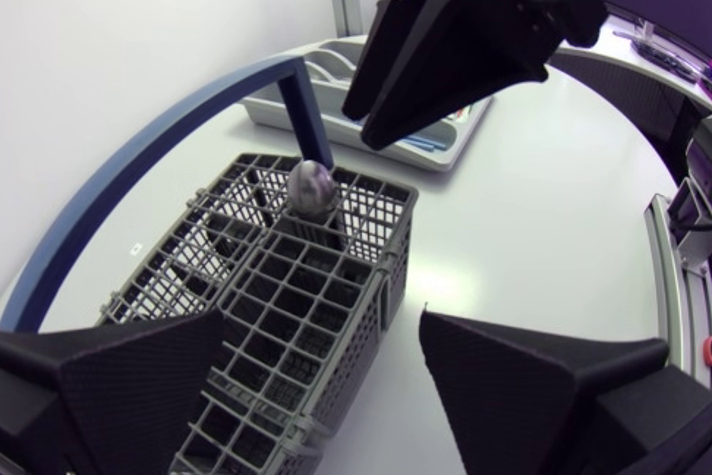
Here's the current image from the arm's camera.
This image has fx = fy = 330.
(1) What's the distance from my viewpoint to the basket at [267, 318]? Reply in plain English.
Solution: It's roughly 17.0cm from the lens.
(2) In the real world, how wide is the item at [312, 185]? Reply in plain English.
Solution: Roughly 2.9cm.
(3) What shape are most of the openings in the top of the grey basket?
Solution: Roughly square
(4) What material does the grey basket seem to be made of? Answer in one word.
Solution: Plastic
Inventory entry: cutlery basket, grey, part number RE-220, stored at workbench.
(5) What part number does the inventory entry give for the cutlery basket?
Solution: The part number given for the cutlery basket is RE-220.
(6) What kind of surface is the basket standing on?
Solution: It is standing on a smooth white tabletop.
